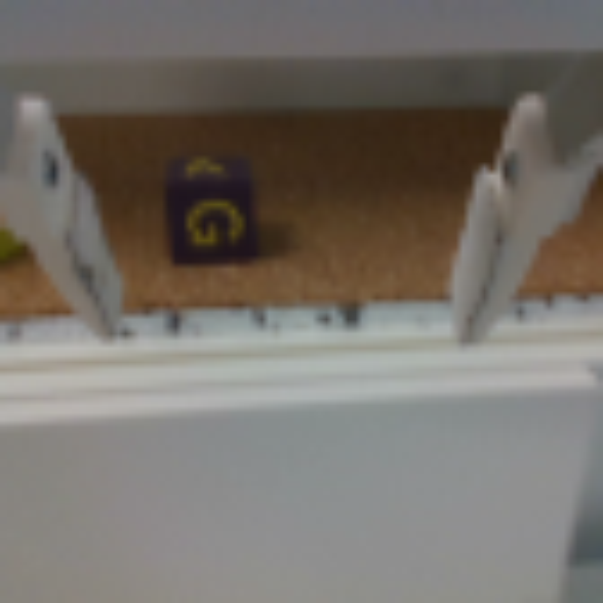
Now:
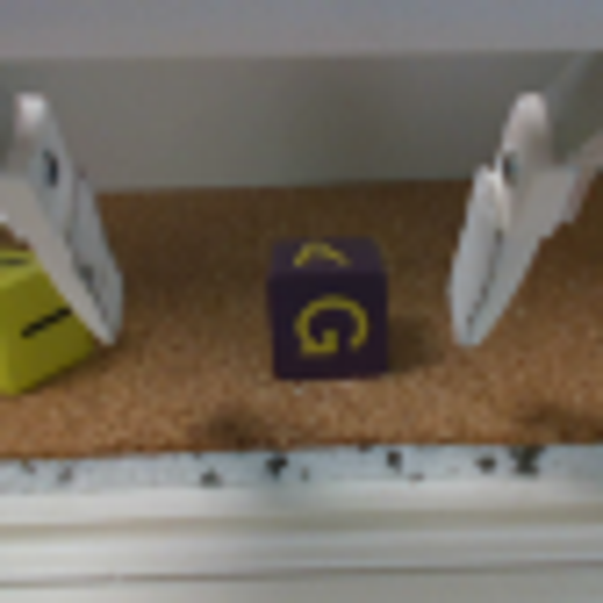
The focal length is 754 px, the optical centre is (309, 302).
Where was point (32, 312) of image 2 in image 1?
out of view
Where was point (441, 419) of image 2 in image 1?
[293, 289]
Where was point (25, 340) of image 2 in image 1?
out of view
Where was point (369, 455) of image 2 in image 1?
[241, 313]
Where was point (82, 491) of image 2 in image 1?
[28, 343]
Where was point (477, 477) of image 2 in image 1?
[318, 327]
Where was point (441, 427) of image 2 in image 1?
[293, 294]
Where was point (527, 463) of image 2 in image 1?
[352, 316]
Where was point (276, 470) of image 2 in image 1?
[174, 327]
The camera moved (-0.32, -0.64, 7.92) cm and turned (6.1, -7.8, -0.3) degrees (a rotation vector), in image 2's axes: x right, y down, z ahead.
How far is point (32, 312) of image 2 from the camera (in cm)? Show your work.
Match in image 1: out of view, so can't triangulate
Depth by eye ≈ 22.9 cm
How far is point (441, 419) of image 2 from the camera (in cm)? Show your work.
Match in image 1: (293, 289)
Lens distortion: small
With the camera's turn undone = (293, 289) rotated by (-6.1, 7.8, 0.3) degrees = (396, 370)
Parallax in y = 370 − 419 = -49 px
Pixels from centre = 370 − 302 = 68 px
Depth = (focal length × move down − pixels from centre × move ahead) ÷ parallax = (754 × (-0.64) − 68 × 7.92) ÷ (-49) = (-482.56 − 538.56) ÷ (-49) = -1021.12 ÷ (-49) = 20.8 cm
